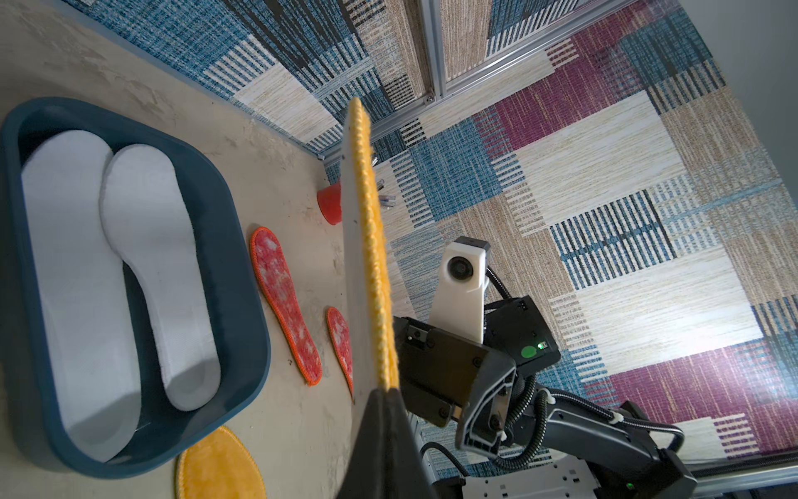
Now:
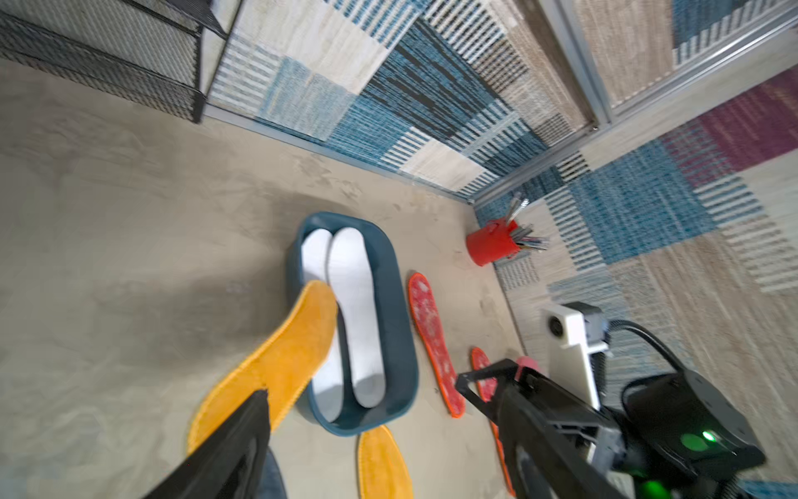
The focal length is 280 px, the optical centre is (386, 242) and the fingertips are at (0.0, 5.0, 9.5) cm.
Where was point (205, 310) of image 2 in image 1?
out of view
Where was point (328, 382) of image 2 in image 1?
[107, 395]
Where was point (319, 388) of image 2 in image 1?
[84, 411]
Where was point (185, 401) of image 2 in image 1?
out of view
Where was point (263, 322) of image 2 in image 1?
out of view
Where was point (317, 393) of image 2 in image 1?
[76, 421]
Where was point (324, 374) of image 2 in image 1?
[98, 383]
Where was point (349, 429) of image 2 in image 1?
[154, 457]
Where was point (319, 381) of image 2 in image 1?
[83, 399]
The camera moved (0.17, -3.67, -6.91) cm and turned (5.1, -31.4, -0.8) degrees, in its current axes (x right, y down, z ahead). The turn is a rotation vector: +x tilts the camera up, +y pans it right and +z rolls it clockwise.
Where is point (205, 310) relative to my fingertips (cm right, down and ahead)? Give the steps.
In image 1: out of view, so can't triangulate
Estimated depth ≈ 28.9 cm
Right of the camera ≈ -18.7 cm
Down from the camera ≈ 6.6 cm
Offset = (right, down, depth) − fingertips = (-18.7, 6.6, 28.9) − (0.0, 5.0, 9.5) = (-18.7, 1.6, 19.4) cm
Would the fingertips close on that exact spot? no
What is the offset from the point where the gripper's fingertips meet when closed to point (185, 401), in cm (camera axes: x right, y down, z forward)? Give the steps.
In image 1: out of view, so can't triangulate
Estimated depth ≈ 25.4 cm
Right of the camera ≈ -18.2 cm
Down from the camera ≈ 13.6 cm
Offset = (right, down, depth) − fingertips = (-18.2, 13.6, 25.4) − (0.0, 5.0, 9.5) = (-18.2, 8.6, 15.9) cm
Would the fingertips close on that exact spot? no
